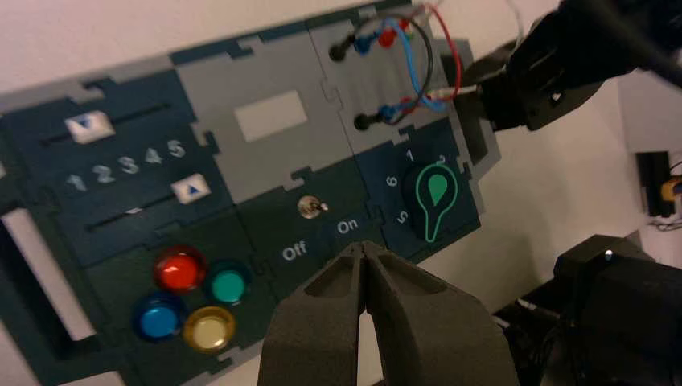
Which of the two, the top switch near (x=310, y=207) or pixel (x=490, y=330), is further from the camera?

top switch near (x=310, y=207)

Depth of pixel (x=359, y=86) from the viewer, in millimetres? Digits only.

277

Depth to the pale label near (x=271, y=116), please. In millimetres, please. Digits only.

253

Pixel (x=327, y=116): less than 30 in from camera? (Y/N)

Y

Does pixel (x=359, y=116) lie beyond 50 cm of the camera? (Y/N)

N

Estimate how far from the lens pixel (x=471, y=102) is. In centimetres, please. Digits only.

28.6

